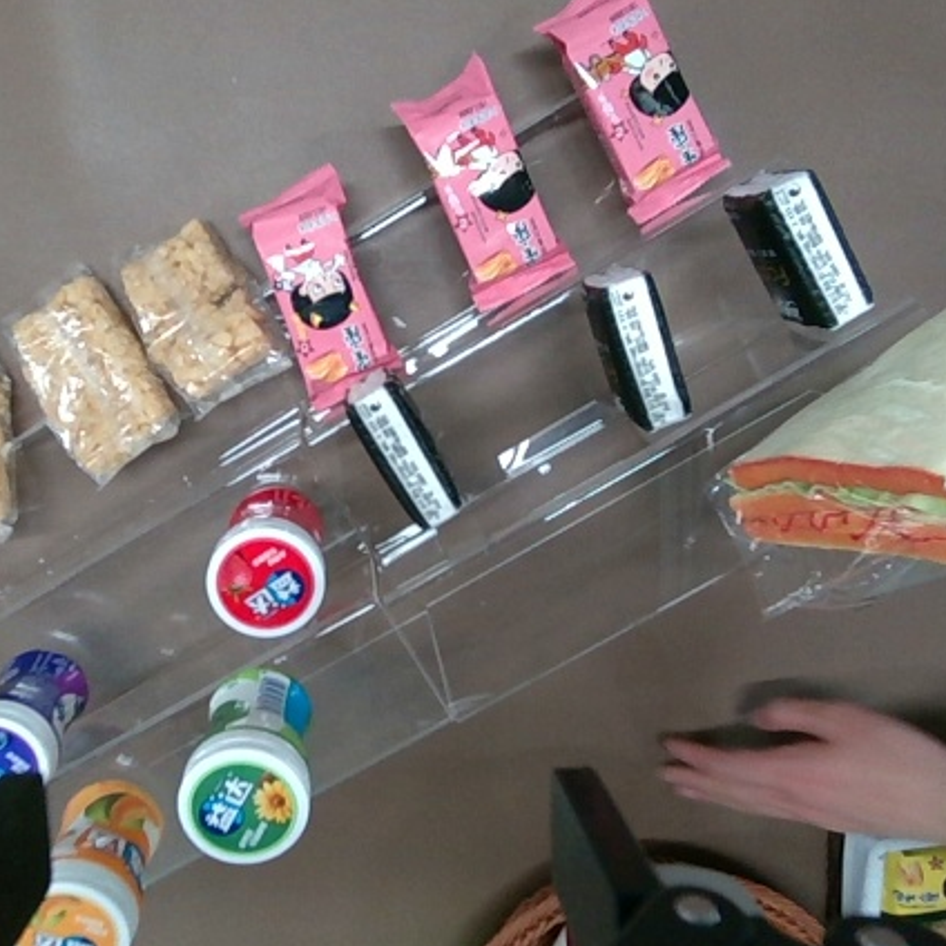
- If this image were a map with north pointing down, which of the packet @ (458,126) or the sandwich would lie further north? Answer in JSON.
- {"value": "the sandwich"}
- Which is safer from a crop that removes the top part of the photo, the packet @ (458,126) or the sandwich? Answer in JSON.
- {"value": "the sandwich"}
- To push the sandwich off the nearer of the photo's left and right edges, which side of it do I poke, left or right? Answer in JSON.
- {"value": "left"}
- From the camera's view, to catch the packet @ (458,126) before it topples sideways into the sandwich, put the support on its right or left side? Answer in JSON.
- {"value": "right"}
